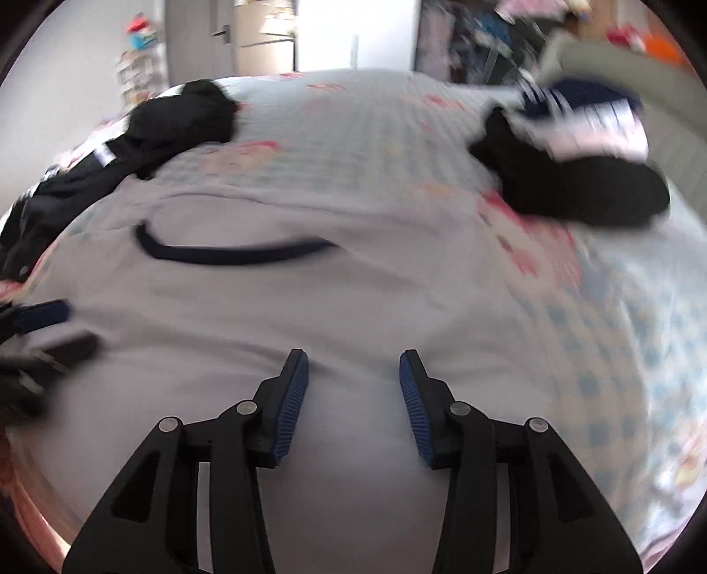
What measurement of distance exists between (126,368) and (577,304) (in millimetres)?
293

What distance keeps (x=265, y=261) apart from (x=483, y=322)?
0.436 ft

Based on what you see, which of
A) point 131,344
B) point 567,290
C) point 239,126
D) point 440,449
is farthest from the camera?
point 239,126

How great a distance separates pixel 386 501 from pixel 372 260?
0.417 ft

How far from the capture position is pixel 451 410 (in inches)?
2.91

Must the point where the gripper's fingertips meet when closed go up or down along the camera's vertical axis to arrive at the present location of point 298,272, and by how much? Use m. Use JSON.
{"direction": "up", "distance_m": 0.045}

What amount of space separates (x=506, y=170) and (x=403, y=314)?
239 millimetres

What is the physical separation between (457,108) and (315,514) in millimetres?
825

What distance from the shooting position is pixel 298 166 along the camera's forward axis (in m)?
0.287

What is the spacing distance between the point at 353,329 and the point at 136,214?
9.65 inches

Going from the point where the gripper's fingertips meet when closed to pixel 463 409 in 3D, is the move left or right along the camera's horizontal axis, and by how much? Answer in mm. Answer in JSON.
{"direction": "right", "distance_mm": 34}

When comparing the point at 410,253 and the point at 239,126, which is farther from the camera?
the point at 239,126

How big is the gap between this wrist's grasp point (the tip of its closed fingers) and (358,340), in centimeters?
1.4

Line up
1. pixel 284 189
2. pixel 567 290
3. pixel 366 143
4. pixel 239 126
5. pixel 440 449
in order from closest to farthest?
pixel 440 449
pixel 567 290
pixel 284 189
pixel 366 143
pixel 239 126

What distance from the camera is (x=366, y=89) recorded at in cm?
66.4

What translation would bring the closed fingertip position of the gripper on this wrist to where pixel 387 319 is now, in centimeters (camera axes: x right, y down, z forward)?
(1.7, -2.1, 0.1)

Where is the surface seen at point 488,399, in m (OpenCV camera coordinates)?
(0.064, 0.052, 0.106)

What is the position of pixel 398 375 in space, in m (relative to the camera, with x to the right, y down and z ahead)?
(0.021, 0.038, 0.112)

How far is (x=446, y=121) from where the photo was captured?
47.2 cm

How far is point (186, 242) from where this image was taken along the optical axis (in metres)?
0.175

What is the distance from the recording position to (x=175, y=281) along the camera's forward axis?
0.149 metres

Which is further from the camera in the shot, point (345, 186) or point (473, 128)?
point (473, 128)

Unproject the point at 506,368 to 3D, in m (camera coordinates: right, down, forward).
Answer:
(0.081, 0.042, 0.120)

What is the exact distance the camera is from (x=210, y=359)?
0.357ft

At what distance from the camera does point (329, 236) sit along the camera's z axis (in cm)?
17.3

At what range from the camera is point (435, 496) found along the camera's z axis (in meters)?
0.076

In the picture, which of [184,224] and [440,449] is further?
[184,224]
